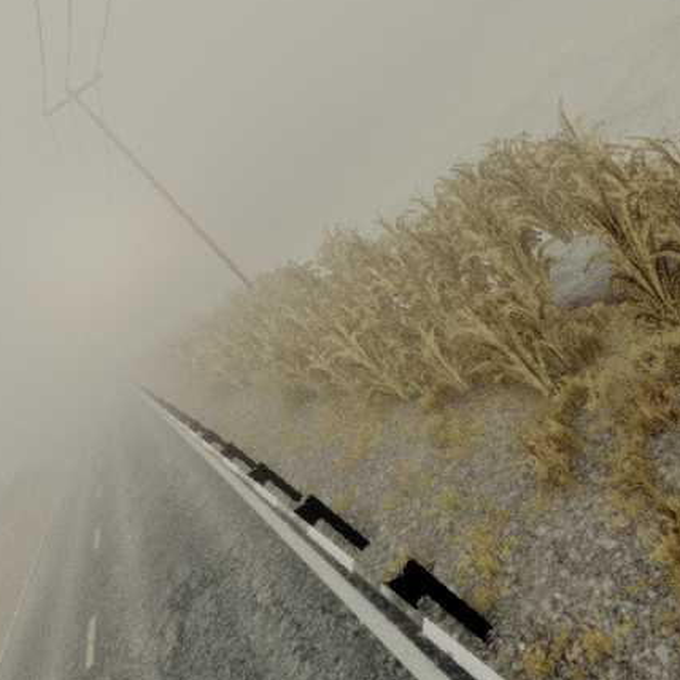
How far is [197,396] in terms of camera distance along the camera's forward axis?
20543 mm

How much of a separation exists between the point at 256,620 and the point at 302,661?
1.23 metres

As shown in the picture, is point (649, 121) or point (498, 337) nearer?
point (498, 337)

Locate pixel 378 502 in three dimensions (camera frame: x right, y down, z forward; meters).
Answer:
(0.47, 1.99, 6.43)

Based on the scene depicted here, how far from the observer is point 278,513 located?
7.90 meters

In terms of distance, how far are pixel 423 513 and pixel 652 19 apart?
14471 millimetres

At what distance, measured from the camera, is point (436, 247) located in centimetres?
843

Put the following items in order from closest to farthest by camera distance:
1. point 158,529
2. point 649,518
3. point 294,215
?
point 649,518 < point 158,529 < point 294,215

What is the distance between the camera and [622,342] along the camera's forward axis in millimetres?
5316

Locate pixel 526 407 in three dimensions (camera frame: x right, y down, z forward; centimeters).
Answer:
(202, 72, 562)

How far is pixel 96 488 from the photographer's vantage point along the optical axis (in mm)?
21283

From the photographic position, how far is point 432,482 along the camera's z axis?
234 inches

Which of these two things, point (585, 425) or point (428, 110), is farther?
point (428, 110)

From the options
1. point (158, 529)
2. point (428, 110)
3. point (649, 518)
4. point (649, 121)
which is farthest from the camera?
point (428, 110)

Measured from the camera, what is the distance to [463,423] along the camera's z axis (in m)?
6.28

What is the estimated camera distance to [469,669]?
2921 millimetres

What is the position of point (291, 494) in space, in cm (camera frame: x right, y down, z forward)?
(-73, 227, 771)

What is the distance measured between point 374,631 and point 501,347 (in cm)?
291

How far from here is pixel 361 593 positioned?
532 centimetres

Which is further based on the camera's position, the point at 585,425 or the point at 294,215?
the point at 294,215

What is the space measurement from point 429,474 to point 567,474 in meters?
1.92
